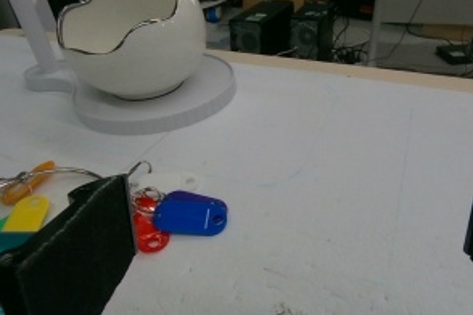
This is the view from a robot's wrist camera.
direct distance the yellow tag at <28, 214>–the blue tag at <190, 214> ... 110 mm
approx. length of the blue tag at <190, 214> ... 45 mm
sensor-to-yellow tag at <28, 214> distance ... 229 mm
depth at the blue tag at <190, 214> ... 219 mm
